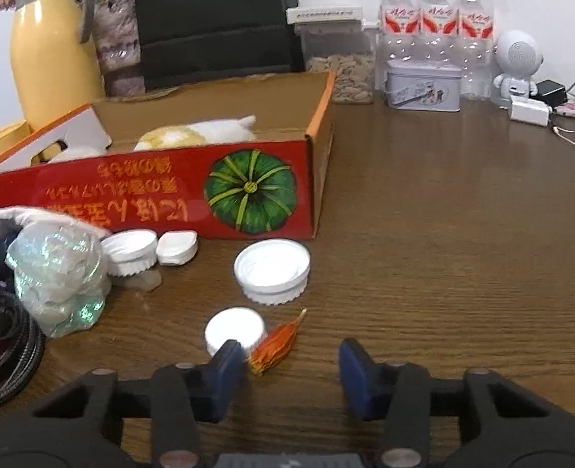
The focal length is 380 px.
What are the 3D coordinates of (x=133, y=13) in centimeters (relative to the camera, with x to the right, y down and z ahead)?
(-26.2, -38.0, 53.3)

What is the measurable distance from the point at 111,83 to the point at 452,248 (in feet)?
2.026

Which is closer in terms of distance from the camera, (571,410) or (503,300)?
(571,410)

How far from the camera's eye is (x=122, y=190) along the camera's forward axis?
0.816 ft

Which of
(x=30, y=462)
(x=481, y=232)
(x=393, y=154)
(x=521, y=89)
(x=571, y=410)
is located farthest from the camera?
(x=521, y=89)

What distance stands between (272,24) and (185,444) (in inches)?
21.79

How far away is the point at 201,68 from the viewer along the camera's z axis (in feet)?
1.825

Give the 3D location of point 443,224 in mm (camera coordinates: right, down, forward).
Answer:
(111, -8, 256)

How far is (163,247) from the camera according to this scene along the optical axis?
0.785 feet

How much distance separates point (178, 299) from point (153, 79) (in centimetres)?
50.4

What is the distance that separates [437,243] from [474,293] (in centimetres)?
5.0

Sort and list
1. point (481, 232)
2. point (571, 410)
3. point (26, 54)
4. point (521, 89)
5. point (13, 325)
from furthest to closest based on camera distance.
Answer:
point (521, 89), point (26, 54), point (481, 232), point (13, 325), point (571, 410)

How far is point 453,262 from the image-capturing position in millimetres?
220

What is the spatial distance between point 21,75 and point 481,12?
0.704m

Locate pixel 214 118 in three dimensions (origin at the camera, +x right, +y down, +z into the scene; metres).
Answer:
(-0.089, -0.142, 0.447)

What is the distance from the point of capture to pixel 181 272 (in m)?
0.236

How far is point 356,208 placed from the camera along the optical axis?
28.3 centimetres

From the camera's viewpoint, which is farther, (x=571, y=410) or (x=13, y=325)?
(x=13, y=325)

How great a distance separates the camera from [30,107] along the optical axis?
0.452 m

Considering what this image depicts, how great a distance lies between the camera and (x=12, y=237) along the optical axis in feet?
0.736

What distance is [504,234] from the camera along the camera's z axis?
0.240m

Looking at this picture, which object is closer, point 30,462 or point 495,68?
point 30,462

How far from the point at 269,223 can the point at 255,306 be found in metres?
0.062
